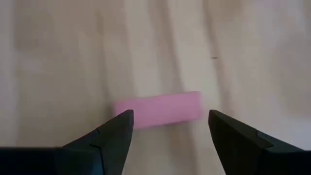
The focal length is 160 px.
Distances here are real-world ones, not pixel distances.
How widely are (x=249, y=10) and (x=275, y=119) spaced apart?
0.440 ft

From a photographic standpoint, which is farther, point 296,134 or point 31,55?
point 296,134

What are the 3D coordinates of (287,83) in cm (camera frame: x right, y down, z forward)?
(15.8, -0.5, 19.2)

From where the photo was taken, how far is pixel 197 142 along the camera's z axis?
15.2 centimetres

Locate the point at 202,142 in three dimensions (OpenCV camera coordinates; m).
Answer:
(0.044, 0.052, 0.153)

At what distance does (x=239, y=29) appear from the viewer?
0.610ft

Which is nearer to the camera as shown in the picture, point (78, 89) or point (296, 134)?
point (78, 89)

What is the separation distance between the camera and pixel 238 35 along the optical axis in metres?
0.18

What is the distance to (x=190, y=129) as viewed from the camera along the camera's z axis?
15.2 centimetres

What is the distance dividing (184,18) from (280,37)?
13.3 cm

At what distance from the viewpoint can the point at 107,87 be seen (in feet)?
0.46

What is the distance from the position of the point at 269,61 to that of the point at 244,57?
3.6cm

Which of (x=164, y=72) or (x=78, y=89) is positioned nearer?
(x=78, y=89)

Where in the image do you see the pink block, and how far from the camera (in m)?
(158, 111), 0.141 m

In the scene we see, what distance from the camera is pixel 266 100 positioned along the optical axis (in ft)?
0.59

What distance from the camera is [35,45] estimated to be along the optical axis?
0.424ft

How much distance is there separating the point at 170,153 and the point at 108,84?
83 mm

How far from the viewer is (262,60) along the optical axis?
0.616ft
